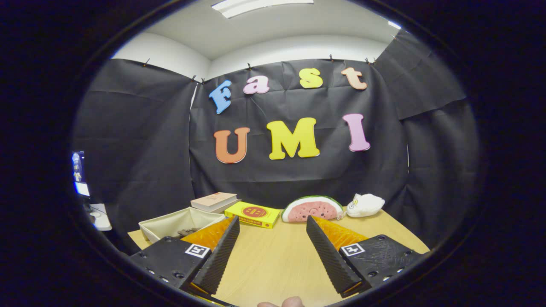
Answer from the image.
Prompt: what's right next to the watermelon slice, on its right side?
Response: a soft-looking white item

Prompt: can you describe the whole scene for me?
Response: a two-jawed gripper reaches over a light table with a few items along the back, including an open beige bin, a yellow box and a watermelon-slice thing. dark curtains hang behind it, with colorful letters spelling "fast umi" on them.

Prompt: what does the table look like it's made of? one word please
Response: wood

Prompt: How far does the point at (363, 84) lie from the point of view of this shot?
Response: Roughly 79.4 centimetres from the viewpoint.

